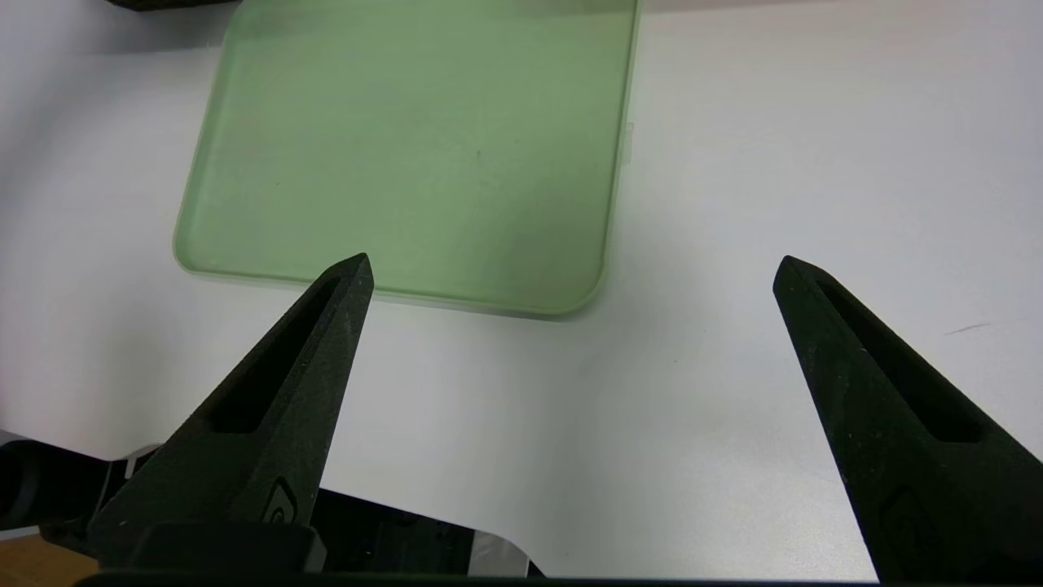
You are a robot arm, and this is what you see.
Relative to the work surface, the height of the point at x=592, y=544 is 0 in.
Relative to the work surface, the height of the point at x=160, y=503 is 11 in.
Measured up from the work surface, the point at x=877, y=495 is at 9 in.
